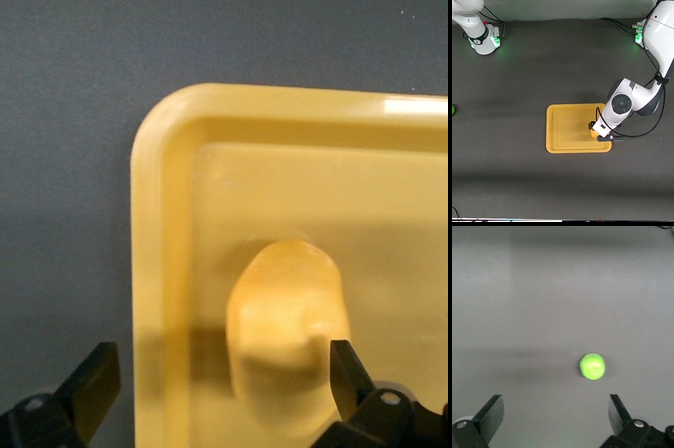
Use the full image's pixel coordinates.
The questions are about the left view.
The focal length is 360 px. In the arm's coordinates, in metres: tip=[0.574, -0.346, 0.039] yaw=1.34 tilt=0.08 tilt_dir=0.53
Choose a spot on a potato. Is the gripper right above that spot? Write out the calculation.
Potato: at (285, 327)
Going straight down, the gripper lands at: (225, 355)
Offset right in the image ≈ 0.028 m
Offset up in the image ≈ 0.017 m
Image right, in the arm's axes = (cos(yaw), sin(yaw)) = (cos(1.34), sin(1.34)) = (0.229, 0.973)
Image up, in the arm's axes = (-sin(yaw), cos(yaw)) = (-0.973, 0.229)
Move = offset right × image right + offset up × image up = 0.028 × (0.229, 0.973) + 0.017 × (-0.973, 0.229) = (-0.010, 0.031) m
New position = tip + move = (0.574, -0.346) + (-0.010, 0.031) = (0.564, -0.315) m
Distance to move = √((-0.010)² + 0.031²) = 0.033 m
Lined up (within 0.02 m)? 0.033 ≥ 0.02, so no
